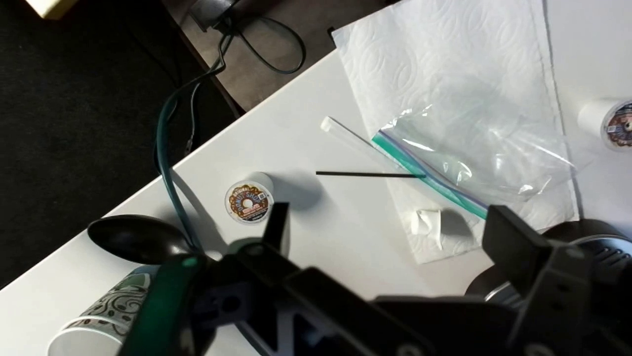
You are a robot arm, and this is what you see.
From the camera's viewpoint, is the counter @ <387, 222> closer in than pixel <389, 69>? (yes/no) no
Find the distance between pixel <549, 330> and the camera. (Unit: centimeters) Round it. About 7 cm.
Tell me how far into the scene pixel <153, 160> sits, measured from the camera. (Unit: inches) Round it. Roughly 52 in from the viewpoint.
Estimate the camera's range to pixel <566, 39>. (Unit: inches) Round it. It's roughly 14 in from the lens.
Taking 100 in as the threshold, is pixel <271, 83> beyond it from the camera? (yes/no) no
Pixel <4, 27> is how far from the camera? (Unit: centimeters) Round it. Around 118 cm.
